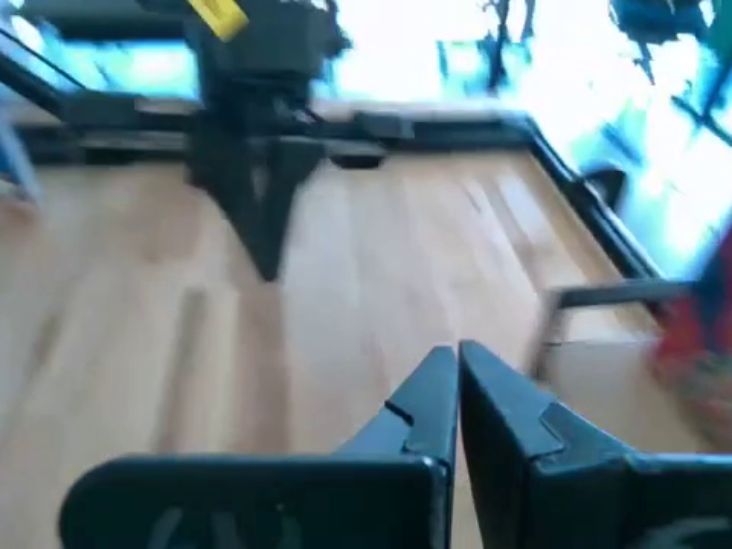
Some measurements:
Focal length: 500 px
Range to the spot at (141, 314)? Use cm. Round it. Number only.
43
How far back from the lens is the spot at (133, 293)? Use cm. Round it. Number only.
44
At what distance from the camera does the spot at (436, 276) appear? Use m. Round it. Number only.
0.46
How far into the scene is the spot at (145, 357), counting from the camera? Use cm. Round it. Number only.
39
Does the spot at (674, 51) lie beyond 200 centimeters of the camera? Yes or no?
yes
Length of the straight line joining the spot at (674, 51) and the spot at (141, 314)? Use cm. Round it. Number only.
363
